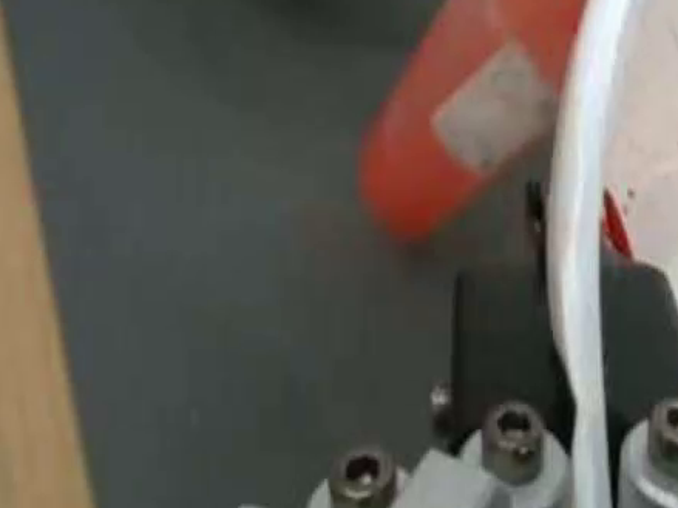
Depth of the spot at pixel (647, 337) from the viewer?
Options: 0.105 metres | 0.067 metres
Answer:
0.105 metres
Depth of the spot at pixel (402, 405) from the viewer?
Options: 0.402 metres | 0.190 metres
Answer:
0.402 metres
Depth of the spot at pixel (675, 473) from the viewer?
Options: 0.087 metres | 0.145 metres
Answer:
0.087 metres
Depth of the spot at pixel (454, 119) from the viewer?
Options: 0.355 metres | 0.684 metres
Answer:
0.355 metres
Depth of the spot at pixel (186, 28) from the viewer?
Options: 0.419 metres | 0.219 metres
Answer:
0.419 metres
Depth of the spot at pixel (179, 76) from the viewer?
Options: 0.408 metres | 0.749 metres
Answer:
0.408 metres
